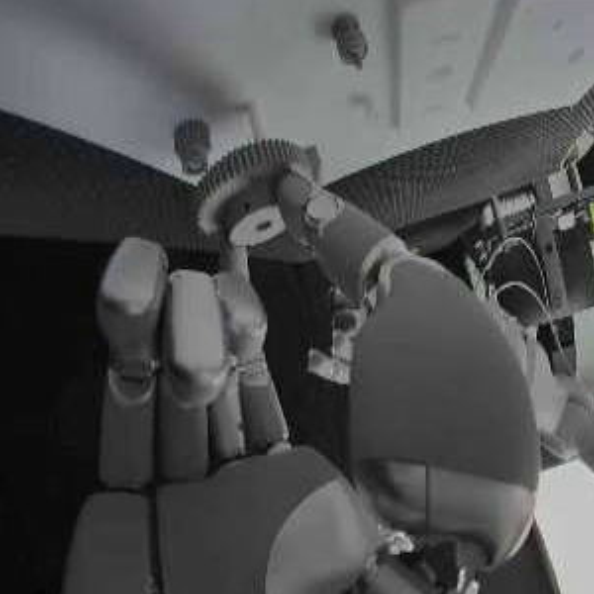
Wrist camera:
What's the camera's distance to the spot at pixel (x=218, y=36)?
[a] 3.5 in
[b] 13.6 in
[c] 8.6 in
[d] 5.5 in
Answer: [a]
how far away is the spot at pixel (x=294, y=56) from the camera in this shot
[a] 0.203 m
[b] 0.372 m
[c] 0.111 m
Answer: [c]
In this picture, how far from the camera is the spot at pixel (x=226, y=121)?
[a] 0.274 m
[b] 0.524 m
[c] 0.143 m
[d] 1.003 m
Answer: [c]
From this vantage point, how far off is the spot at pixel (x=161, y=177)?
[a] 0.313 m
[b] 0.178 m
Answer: [b]
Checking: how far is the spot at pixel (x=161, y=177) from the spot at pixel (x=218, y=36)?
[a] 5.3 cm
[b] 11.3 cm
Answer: [b]
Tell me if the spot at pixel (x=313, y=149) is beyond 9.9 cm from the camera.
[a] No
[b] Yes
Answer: [b]
